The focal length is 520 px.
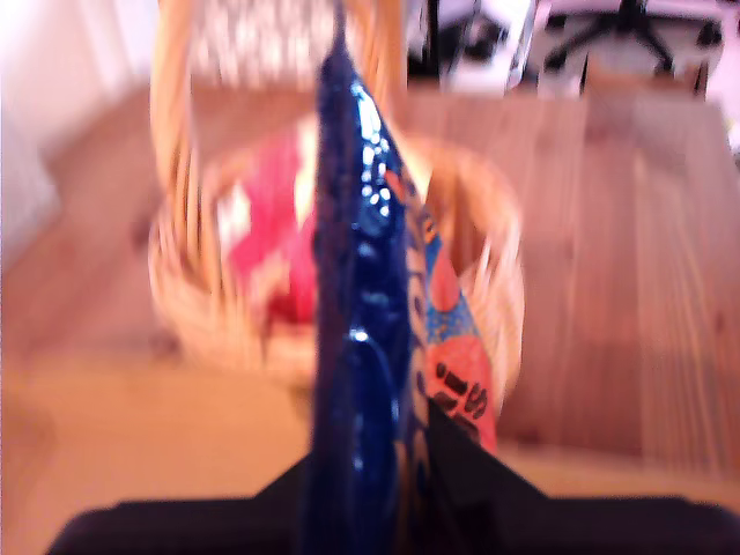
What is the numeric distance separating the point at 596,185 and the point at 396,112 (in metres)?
0.231

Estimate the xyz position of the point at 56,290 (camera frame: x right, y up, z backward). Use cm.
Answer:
(-27.4, -0.6, -44.8)

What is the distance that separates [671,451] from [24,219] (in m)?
0.585

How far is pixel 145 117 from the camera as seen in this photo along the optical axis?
2.066 feet

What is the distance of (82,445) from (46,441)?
2.7cm

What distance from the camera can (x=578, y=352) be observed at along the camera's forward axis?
0.354m

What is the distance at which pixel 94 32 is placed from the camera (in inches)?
26.62

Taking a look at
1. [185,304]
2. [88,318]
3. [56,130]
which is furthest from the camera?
[56,130]

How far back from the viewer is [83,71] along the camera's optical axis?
0.670 meters

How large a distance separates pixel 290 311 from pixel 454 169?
5.31 inches

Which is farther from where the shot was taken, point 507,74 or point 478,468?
point 507,74

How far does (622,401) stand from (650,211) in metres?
0.188

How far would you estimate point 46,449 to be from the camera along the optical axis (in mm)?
345

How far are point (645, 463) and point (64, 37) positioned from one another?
29.48 inches

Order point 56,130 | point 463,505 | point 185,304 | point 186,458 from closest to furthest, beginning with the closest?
point 463,505, point 185,304, point 186,458, point 56,130

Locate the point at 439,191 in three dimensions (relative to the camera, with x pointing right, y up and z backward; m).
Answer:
(0.037, 0.055, -0.310)

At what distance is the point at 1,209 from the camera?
49.8 centimetres

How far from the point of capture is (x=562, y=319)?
1.224 ft

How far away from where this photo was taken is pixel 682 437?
30.9cm

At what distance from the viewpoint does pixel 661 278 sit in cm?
38.9

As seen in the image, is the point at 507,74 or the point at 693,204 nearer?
the point at 693,204

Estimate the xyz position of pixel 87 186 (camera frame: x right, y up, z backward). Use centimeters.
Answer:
(-30.2, 10.1, -54.6)

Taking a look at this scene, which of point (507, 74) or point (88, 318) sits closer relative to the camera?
point (88, 318)
